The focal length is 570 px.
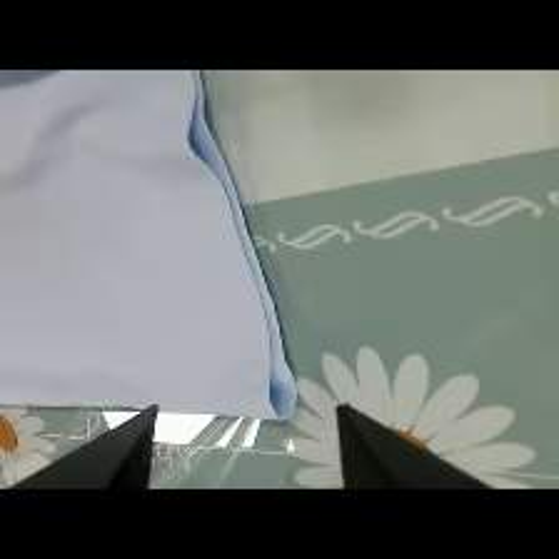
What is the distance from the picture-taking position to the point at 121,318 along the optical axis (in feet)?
1.08

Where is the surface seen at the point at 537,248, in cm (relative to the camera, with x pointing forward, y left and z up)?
(21.2, -10.9, 2.3)

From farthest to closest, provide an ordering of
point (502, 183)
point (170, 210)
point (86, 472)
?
point (170, 210), point (502, 183), point (86, 472)

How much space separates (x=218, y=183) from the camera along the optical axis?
0.27 meters

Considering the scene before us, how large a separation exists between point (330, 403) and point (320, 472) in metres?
0.05

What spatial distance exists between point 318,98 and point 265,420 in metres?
0.17

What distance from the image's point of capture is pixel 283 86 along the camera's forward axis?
23.3 cm

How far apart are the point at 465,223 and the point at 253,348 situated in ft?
0.39

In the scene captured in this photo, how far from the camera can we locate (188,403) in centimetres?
33.1

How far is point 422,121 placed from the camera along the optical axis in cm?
21.4

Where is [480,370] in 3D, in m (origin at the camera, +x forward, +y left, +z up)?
(0.243, -0.101, -0.025)

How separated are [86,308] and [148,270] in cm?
5.8

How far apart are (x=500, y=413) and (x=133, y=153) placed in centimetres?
20.7

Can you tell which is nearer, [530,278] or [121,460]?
[121,460]

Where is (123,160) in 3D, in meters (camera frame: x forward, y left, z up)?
(0.286, 0.060, 0.075)

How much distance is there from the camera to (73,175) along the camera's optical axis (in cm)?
30.5

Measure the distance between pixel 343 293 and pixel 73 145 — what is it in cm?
15.9

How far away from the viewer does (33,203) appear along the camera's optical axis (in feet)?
1.07

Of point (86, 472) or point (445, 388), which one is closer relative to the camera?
point (86, 472)

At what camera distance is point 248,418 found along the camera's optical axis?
31.9 centimetres

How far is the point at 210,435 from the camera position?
1.105 feet

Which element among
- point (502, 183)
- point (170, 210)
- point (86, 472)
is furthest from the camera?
point (170, 210)
